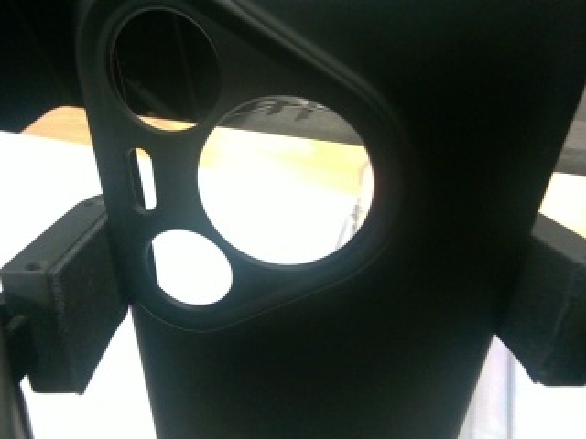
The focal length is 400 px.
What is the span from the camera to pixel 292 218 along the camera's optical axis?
1.209ft

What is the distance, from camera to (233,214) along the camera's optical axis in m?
0.380

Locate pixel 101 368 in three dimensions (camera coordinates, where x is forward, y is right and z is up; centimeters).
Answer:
(28.5, -14.2, -11.1)

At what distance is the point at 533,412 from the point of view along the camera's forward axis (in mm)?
238

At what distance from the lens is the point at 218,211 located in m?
0.387

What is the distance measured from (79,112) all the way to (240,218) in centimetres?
38.2

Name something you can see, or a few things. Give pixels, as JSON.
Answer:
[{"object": "black phone case", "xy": [389, 227]}]

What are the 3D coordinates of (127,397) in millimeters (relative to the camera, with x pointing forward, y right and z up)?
(268, -115, -124)

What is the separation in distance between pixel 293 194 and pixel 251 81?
12.58 inches

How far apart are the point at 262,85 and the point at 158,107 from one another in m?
1.630

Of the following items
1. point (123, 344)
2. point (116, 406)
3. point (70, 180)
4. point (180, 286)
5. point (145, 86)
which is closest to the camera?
point (116, 406)

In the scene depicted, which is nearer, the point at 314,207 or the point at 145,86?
the point at 314,207

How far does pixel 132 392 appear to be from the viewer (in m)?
0.270

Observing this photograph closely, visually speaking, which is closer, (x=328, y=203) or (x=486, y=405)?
(x=486, y=405)

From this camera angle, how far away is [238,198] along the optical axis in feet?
1.296

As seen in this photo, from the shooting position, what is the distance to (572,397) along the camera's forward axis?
24.3cm

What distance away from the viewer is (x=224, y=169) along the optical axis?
0.463m

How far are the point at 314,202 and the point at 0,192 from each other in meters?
0.372
